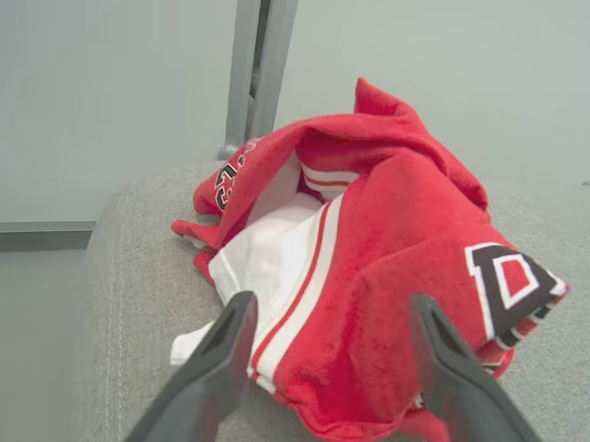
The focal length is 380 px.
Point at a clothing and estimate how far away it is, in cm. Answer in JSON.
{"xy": [354, 228], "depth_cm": 16.9}
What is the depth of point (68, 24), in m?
0.466
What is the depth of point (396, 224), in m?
0.152
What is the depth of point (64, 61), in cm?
49.3
